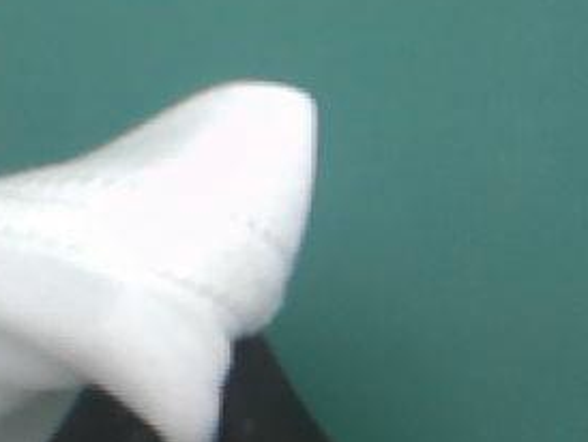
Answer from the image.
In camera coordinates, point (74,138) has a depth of 8 inches.
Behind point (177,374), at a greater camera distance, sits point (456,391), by 4 inches.
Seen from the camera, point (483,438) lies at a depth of 8 inches.
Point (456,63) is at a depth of 8 inches.
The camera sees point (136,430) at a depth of 4 inches.
